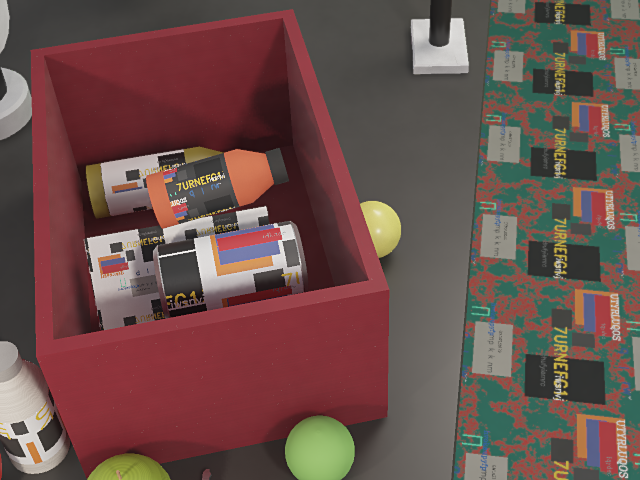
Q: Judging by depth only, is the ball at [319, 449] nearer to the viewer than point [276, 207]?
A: yes
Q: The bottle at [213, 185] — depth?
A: roughly 83.7 cm
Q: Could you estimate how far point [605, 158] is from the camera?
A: roughly 229.2 cm
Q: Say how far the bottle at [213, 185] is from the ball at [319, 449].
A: roughly 23.5 cm
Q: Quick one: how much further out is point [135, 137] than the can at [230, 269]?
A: roughly 24.5 cm
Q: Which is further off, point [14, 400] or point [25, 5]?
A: point [25, 5]
